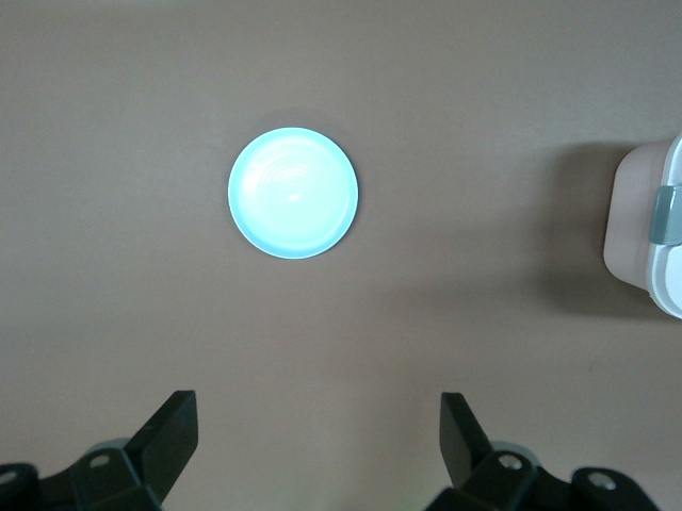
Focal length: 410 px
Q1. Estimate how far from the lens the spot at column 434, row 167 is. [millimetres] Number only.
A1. 598

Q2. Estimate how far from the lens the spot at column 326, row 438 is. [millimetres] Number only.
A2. 664

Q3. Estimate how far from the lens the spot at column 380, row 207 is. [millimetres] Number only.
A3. 608

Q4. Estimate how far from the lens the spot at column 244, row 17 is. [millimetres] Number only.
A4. 571

